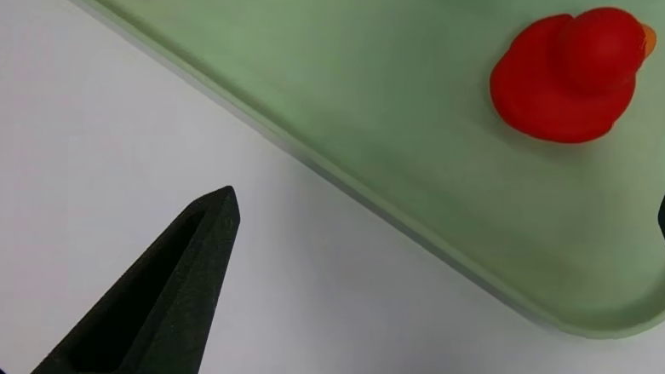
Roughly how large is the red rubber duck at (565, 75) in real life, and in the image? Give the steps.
Actual span ≈ 4.5 cm
Edges: (535, 137), (600, 8)
Apparent span = sqrt((600 - 535)^2 + (137 - 8)^2) = 144 px
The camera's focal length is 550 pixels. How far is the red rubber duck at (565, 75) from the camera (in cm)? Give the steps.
Distance from the camera = focal length * actual span / apparent span = 550 * 4.5 / 144 = 17.2 cm
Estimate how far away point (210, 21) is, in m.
0.228
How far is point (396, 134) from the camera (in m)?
0.213
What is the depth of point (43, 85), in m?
0.236
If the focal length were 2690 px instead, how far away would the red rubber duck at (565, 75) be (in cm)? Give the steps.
Distance from the camera = focal length * actual span / apparent span = 2690 * 4.5 / 144 = 84.1 cm
